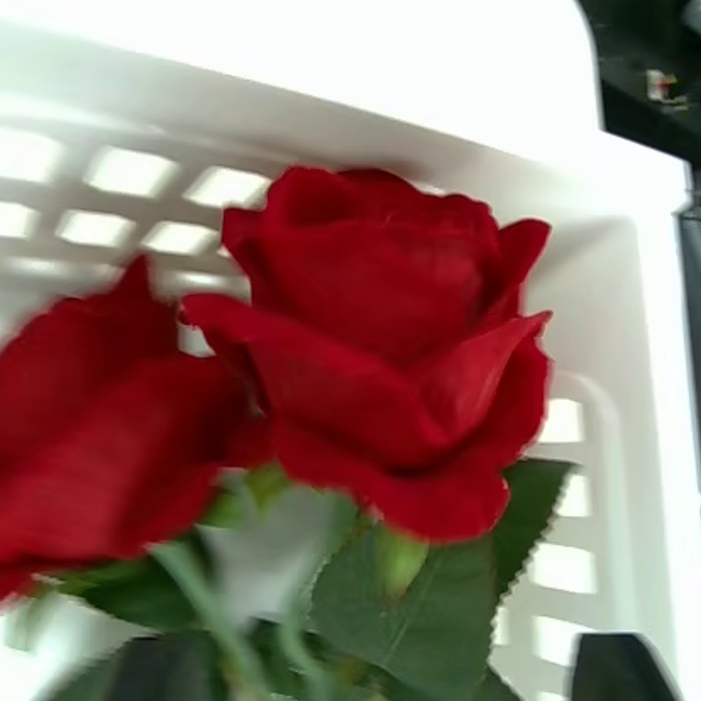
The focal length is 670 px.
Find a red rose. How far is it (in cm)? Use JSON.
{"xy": [99, 427], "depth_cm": 15.0}
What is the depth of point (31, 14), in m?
0.108
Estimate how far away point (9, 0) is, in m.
0.106
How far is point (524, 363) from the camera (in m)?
0.157
